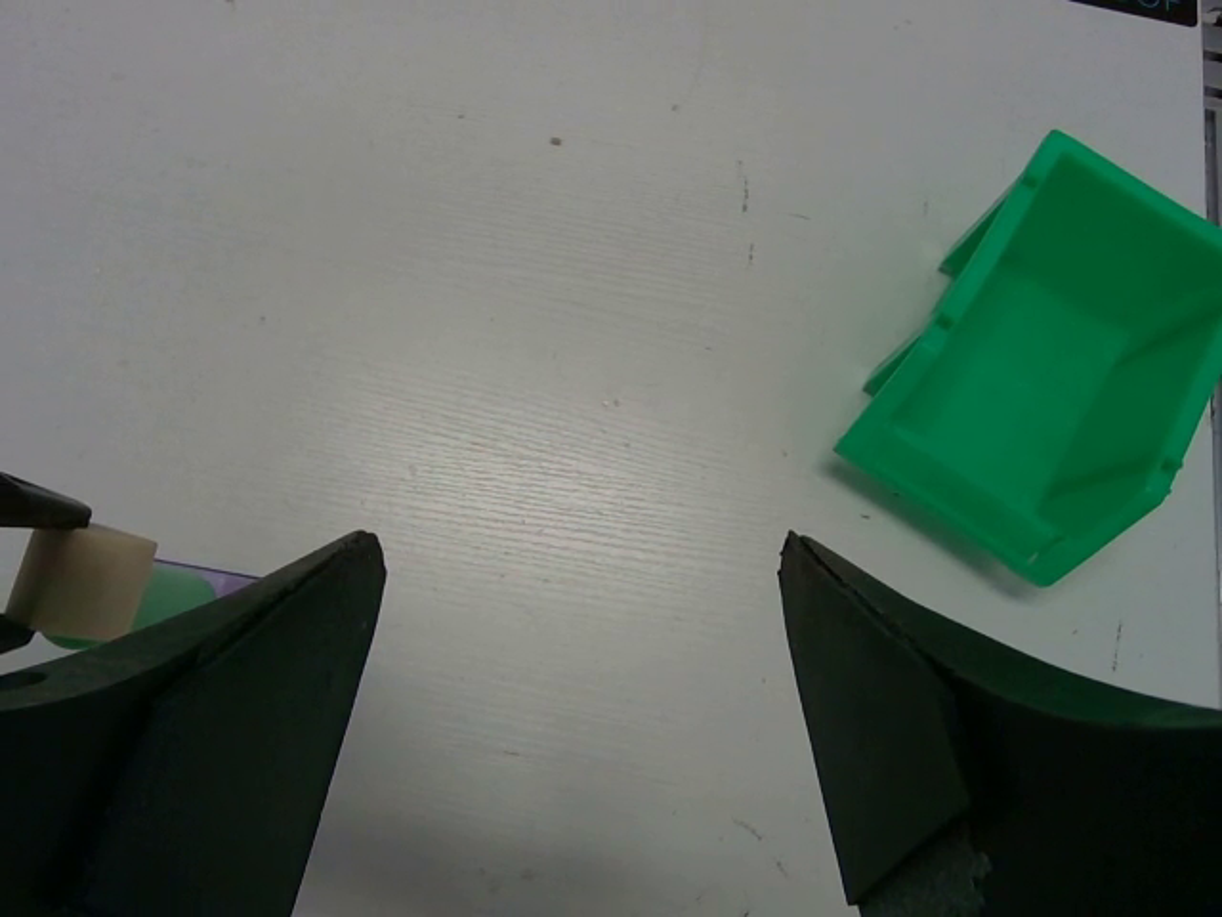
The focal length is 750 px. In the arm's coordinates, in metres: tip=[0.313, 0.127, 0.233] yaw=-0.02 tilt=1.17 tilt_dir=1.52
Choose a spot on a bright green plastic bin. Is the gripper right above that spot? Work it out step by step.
Bright green plastic bin: at (1037, 415)
Spot straight below the gripper: (572, 628)
Gap right in the picture ≈ 0.251 m
Gap up in the picture ≈ 0.115 m
Picture right, in the arm's axes = (cos(yaw), sin(yaw)) = (cos(-0.02), sin(-0.02)) = (1.000, -0.020)
Picture up, in the arm's axes = (-sin(yaw), cos(yaw)) = (0.020, 1.000)
Move = gap right × picture right + gap up × picture up = 0.251 × (1.000, -0.020) + 0.115 × (0.020, 1.000) = (0.253, 0.110) m
Target = tip + move = (0.313, 0.127) + (0.253, 0.110) = (0.566, 0.237) m
Distance to move = √(0.253² + 0.110²) = 0.276 m
Lined up (within 0.02 m)? 0.276 ≥ 0.02, so no
